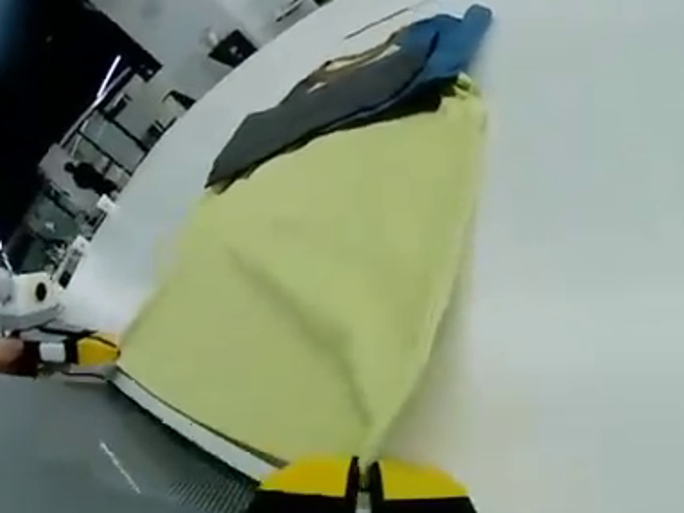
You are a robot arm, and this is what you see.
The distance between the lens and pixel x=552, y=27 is 21.5 cm.
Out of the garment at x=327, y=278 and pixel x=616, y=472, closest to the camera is pixel x=616, y=472.
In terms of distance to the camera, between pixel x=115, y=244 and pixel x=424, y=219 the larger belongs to pixel x=115, y=244.
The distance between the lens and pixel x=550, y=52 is 19.7 cm.
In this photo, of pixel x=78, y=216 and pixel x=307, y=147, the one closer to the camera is pixel x=307, y=147.
